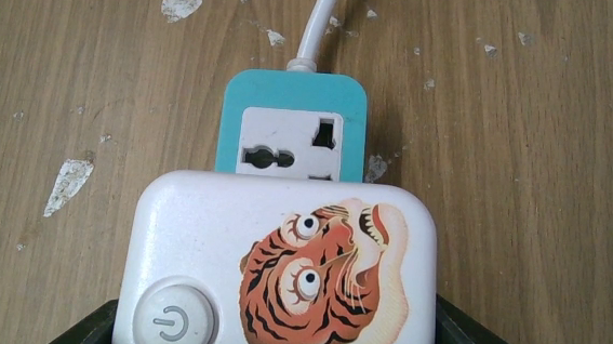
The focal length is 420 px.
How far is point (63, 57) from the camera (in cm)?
18.8
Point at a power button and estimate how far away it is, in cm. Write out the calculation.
Position in the image: (174, 315)
Edge pixels: (133, 323), (213, 323)
Apparent span = 213 − 133 = 80 px
True span ≈ 1.4 cm
Distance from the camera = focal length × true span ÷ apparent span = 420 × 1.4 ÷ 80 = 7.3 cm
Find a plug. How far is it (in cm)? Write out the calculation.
Position in the image: (292, 124)
Edge pixels: (222, 119), (364, 129)
Apparent span = √((364 − 222)² + (129 − 119)²) = 142 px
True span ≈ 4.7 cm
Distance from the camera = focal length × true span ÷ apparent span = 420 × 4.7 ÷ 142 = 13.9 cm
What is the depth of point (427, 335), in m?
0.071
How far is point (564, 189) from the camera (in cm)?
15.9
